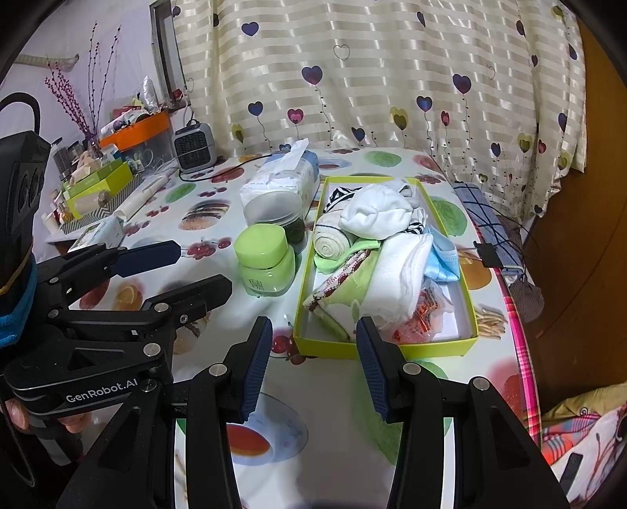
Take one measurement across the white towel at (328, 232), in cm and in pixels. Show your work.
Real size ≈ 4.4 cm
Opposite edges: (320, 217), (341, 254)
Size in the image = √((341 − 320)² + (254 − 217)²) = 43 px
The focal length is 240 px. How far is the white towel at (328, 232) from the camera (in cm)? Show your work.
Depth = focal length × real size / size in the image = 240 × 4.4 / 43 = 24.6 cm
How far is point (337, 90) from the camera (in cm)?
56.9
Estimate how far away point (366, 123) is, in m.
0.623
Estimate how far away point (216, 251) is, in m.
0.316
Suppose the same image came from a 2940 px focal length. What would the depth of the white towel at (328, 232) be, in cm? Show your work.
Depth = focal length × real size / size in the image = 2940 × 4.4 / 43 = 300.8 cm
